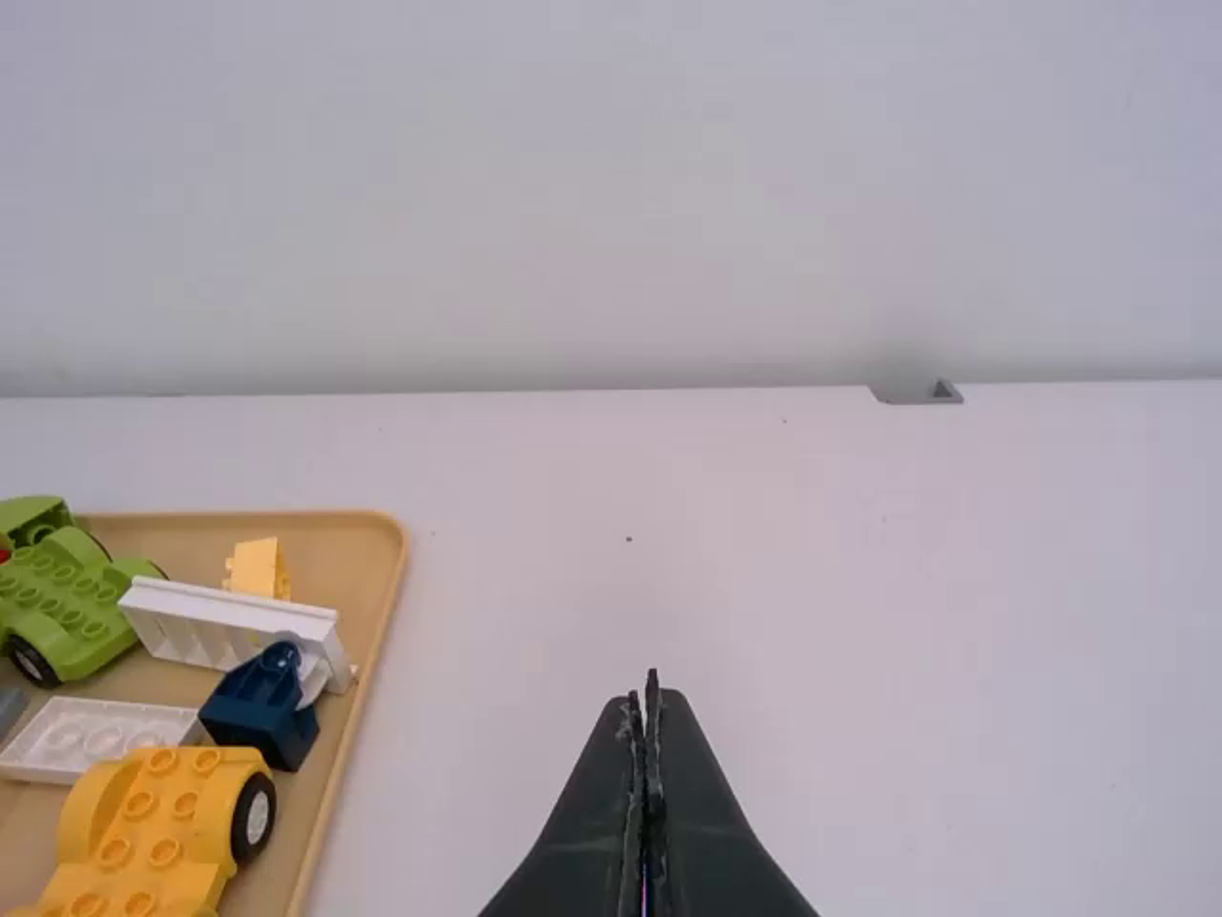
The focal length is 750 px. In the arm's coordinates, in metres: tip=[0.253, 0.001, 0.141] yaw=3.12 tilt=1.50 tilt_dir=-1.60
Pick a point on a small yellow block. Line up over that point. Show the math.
Small yellow block: at (258, 568)
Going straight down, the gripper lands: below the image
Gap right in the image ≈ -0.174 m
Gap up in the image ≈ 0.215 m
Image right, in the arm's axes = (cos(yaw), sin(yaw)) = (cos(3.12), sin(3.12)) = (-1.000, 0.022)
Image up, in the arm's axes = (-sin(yaw), cos(yaw)) = (-0.022, -1.000)
Move = gap right × image right + gap up × image up = -0.174 × (-1.000, 0.022) + 0.215 × (-0.022, -1.000) = (0.169, -0.219) m
Goal = tip + move = (0.253, 0.001) + (0.169, -0.219) = (0.422, -0.218) m
Distance to move = √(0.169² + (-0.219)²) = 0.277 m
Lined up before moving (within 0.02 m)? 0.277 ≥ 0.02, so no
